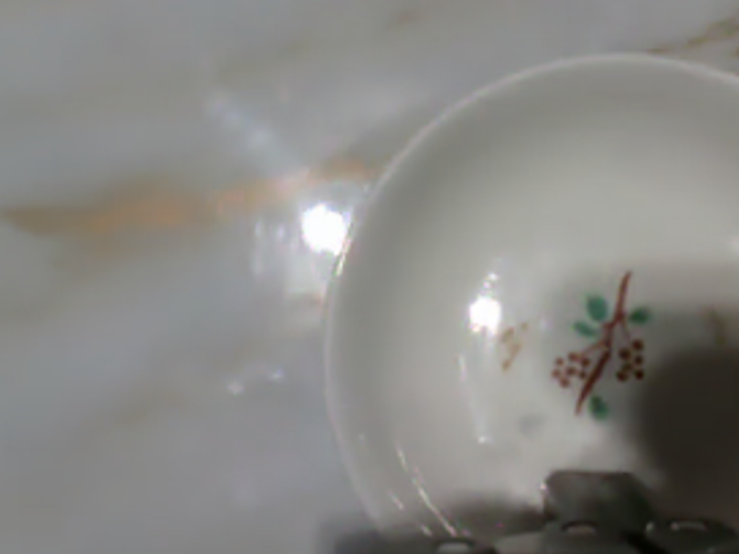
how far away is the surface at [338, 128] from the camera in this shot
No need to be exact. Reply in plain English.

It's roughly 23 centimetres from the lens.

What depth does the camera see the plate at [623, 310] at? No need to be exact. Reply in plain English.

22 centimetres, roughly.

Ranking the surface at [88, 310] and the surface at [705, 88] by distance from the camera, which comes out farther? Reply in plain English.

My answer is the surface at [88, 310].

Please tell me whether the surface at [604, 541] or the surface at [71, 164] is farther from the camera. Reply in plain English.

The surface at [71, 164] is deeper.

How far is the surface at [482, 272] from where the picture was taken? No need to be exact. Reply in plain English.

Maybe 22 centimetres.

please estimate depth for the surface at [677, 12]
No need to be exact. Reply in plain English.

That's 23 centimetres.

